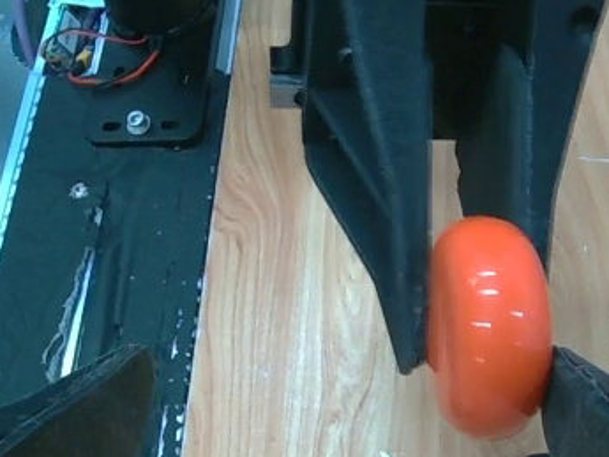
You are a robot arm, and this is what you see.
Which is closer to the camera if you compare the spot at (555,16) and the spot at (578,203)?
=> spot at (555,16)
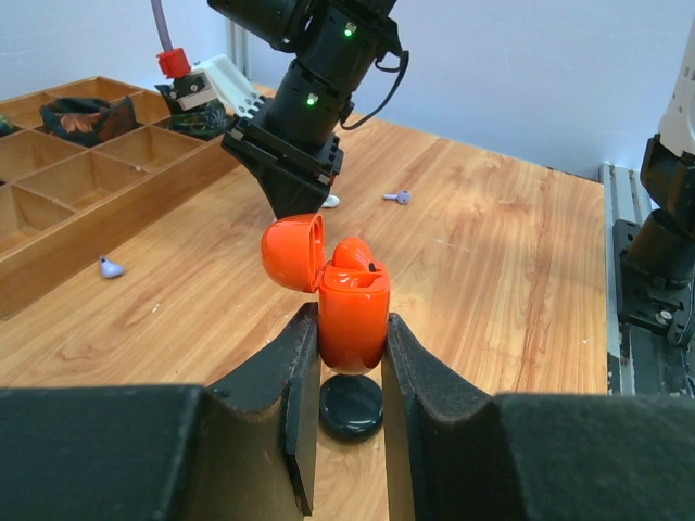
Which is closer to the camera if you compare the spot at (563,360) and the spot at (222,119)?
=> spot at (563,360)
